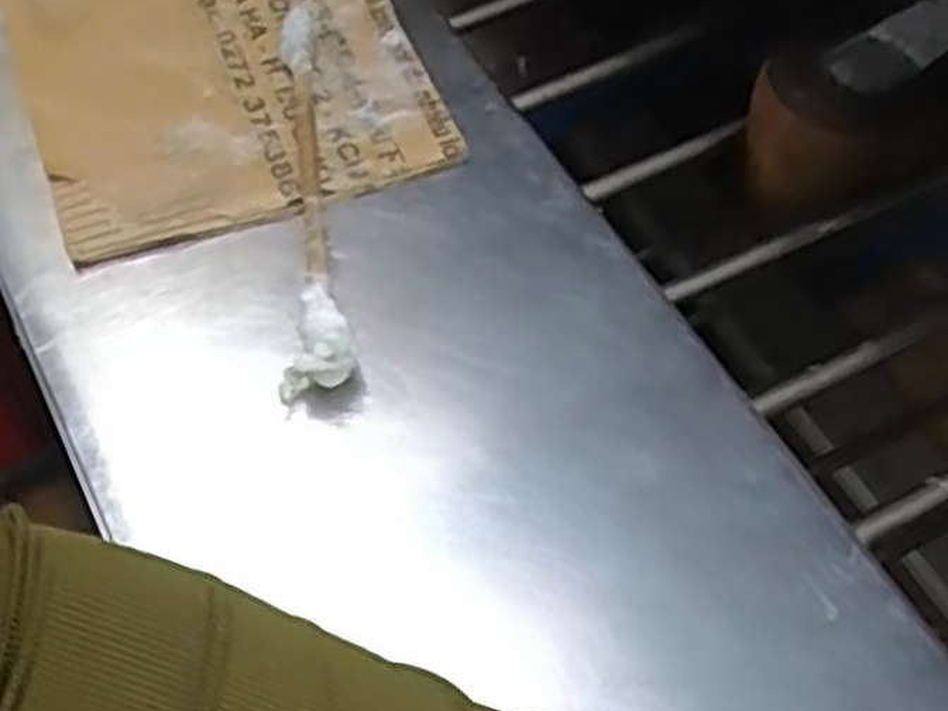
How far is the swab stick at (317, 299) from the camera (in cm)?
45.7
